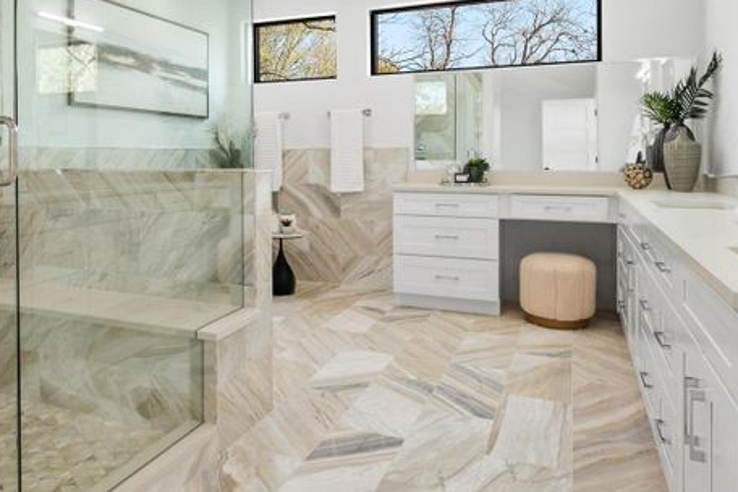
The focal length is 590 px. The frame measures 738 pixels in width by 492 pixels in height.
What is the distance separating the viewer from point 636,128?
4.04 metres

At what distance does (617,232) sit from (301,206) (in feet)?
7.71

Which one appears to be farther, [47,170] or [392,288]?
[392,288]

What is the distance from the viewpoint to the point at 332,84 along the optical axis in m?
4.77

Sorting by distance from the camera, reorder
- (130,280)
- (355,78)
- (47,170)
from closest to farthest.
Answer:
(47,170)
(130,280)
(355,78)

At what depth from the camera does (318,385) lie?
110 inches

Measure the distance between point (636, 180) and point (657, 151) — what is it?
228 mm

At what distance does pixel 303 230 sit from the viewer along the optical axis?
191 inches

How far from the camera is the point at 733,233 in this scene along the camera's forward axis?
1904 mm

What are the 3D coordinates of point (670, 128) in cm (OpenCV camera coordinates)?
(184, -76, 375)

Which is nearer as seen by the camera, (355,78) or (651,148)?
(651,148)

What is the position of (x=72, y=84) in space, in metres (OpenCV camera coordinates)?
(-0.86, -0.47, 1.58)

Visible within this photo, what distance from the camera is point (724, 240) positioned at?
1.75 meters

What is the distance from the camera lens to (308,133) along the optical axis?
4864 mm

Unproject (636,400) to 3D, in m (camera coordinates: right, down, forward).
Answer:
(1.11, 0.62, 2.74)

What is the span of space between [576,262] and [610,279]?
68 centimetres

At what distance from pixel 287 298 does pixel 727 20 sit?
327cm

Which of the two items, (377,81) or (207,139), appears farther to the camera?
(377,81)

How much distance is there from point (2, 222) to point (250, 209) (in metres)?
0.93

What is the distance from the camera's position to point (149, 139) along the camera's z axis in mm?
1910

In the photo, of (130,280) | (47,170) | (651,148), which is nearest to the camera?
(47,170)

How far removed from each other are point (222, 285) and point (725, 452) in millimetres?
1657

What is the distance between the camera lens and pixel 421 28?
4.55m
